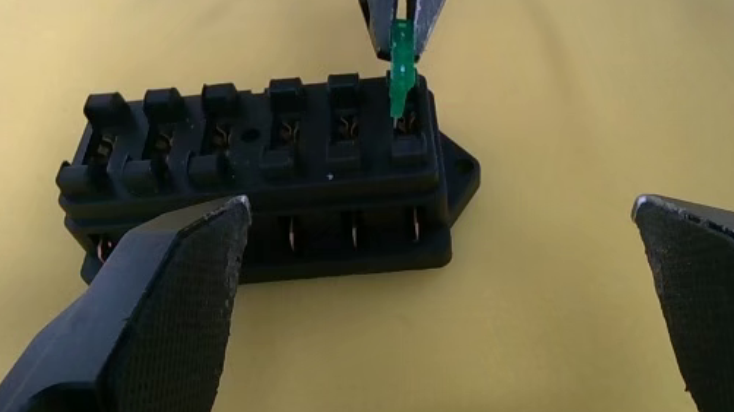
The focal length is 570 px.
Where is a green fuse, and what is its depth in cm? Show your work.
Location: (399, 79)
Edge pixels: (402, 19), (402, 116)
Size in the image = 116 - 19 = 97 px
True size ~ 2.4 cm
Distance from the camera = focal length * true size / size in the image = 570 * 2.4 / 97 = 14.1 cm
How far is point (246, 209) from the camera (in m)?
0.10
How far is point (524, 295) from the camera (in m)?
0.14
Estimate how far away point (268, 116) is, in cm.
15.1
